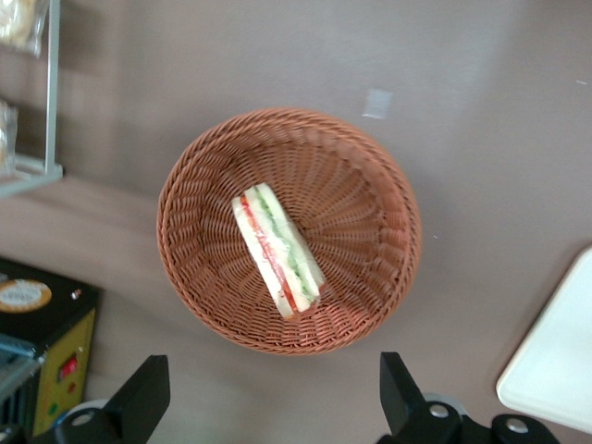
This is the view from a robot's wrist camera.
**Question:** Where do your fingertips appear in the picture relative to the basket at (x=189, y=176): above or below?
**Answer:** below

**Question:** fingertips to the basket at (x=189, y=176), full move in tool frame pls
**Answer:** left: 10.6 cm / up: 6.9 cm / forward: 24.3 cm

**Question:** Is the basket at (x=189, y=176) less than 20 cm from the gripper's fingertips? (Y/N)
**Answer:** N

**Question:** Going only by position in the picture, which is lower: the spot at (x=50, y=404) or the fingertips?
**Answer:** the spot at (x=50, y=404)

